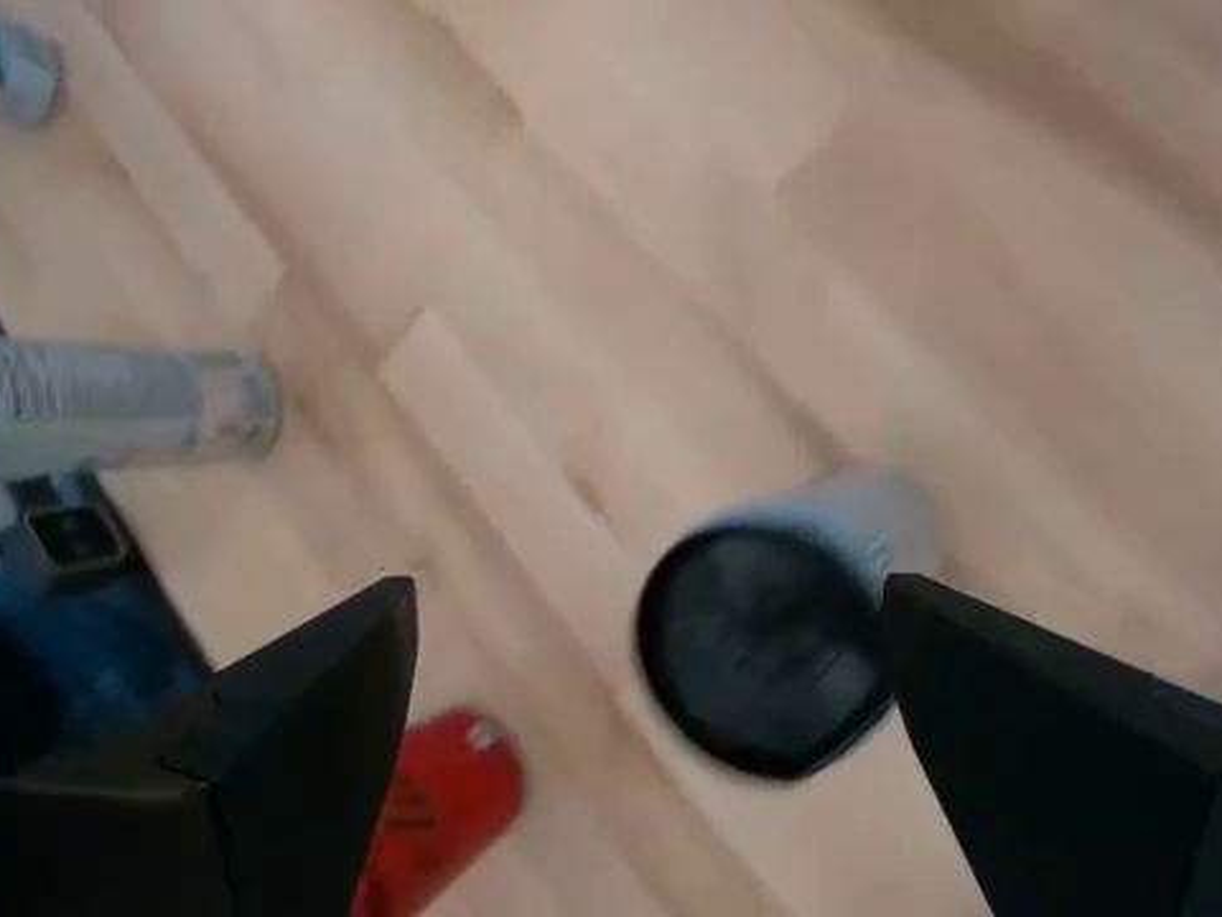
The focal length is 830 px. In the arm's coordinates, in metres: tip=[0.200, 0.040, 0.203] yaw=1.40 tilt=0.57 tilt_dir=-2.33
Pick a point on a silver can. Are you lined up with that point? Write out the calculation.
Silver can: at (775, 635)
Going straight down, the gripper lands at: (792, 535)
Error right in the picture ≈ -0.004 m
Error up in the picture ≈ -0.020 m
Picture right, in the arm's axes = (cos(yaw), sin(yaw)) = (cos(1.40), sin(1.40)) = (0.170, 0.985)
Picture up, in the arm's axes = (-sin(yaw), cos(yaw)) = (-0.985, 0.170)
Move = error right × picture right + error up × picture up = -0.004 × (0.170, 0.985) + (-0.020) × (-0.985, 0.170) = (0.019, -0.007) m
Goal = tip + move = (0.200, 0.040) + (0.019, -0.007) = (0.219, 0.033) m
Length of the move = √(0.019² + (-0.007)²) = 0.02025 m
Lined up (within 0.02 m)? 0.02025 ≥ 0.02, so no
